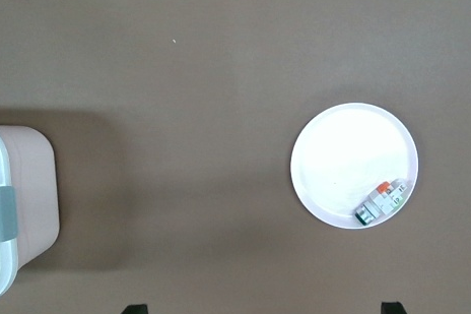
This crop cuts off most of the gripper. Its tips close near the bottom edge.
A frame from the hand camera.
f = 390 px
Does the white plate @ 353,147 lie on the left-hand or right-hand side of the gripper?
Right.
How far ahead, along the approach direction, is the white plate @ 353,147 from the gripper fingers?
42.2 cm.
